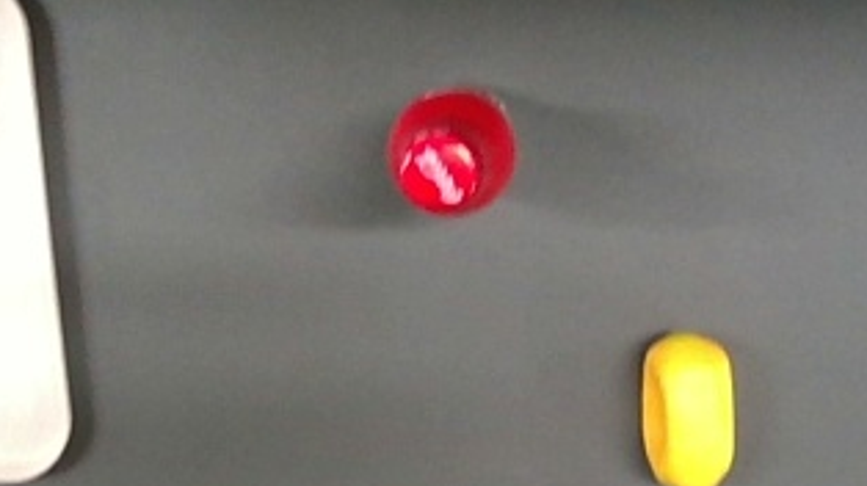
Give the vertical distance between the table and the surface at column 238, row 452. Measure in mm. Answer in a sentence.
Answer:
It's 0 millimeters up.
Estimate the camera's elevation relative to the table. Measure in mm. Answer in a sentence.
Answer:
The camera is at 536 millimeters.
